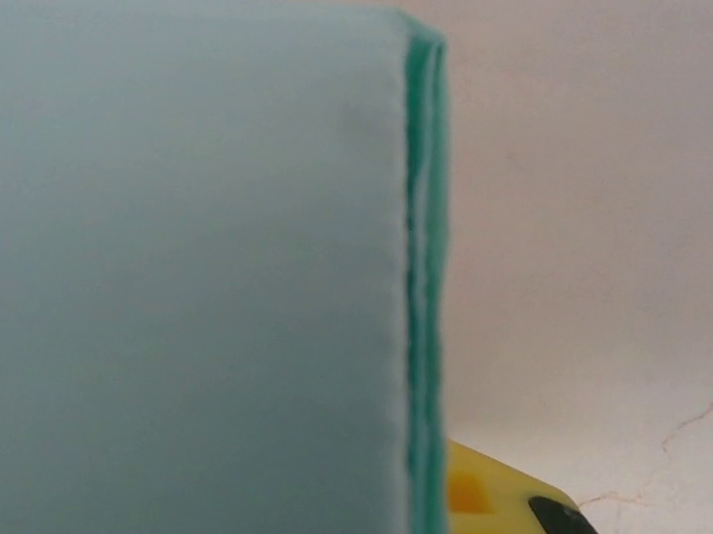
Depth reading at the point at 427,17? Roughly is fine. 143mm.
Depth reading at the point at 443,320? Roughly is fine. 137mm.
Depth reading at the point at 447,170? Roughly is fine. 140mm.
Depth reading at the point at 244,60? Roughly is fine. 147mm.
